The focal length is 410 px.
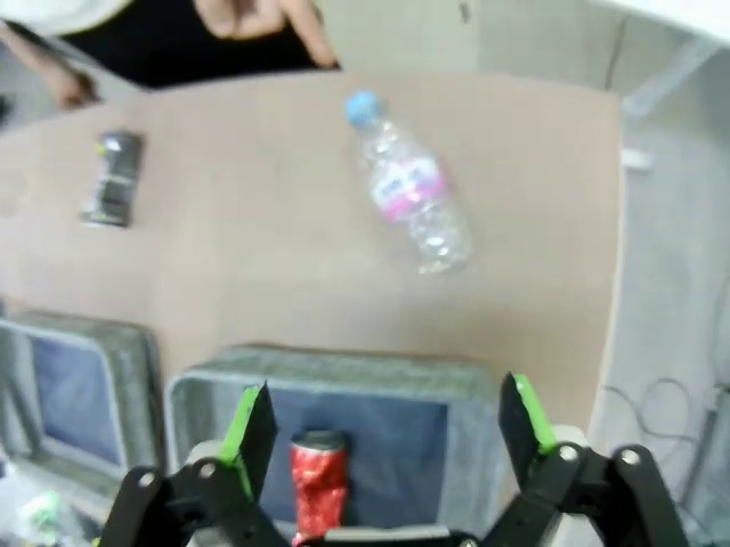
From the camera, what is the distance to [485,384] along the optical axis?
1.100 ft

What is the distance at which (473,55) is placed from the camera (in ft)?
3.911

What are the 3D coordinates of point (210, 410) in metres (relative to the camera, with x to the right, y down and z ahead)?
(-0.156, 0.128, 0.392)

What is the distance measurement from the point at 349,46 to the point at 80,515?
1.538 metres

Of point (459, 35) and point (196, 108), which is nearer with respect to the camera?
point (196, 108)

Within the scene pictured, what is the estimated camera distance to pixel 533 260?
352mm

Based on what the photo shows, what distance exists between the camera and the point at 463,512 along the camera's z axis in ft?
1.177

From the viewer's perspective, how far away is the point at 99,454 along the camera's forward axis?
45.2 centimetres

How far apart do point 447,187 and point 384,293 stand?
0.365ft

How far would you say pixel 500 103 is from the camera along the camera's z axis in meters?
0.352

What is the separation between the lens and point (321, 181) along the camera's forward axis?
38.6 cm

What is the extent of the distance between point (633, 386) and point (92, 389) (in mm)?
1395

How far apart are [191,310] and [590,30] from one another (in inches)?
58.52

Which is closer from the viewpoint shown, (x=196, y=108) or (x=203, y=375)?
(x=203, y=375)

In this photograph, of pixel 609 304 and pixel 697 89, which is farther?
pixel 697 89

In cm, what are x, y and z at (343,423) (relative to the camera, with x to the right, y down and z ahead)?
(-1.9, 13.2, 38.3)

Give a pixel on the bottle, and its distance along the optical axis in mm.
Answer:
(408, 194), 329 mm

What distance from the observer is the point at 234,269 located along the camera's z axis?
40.6cm
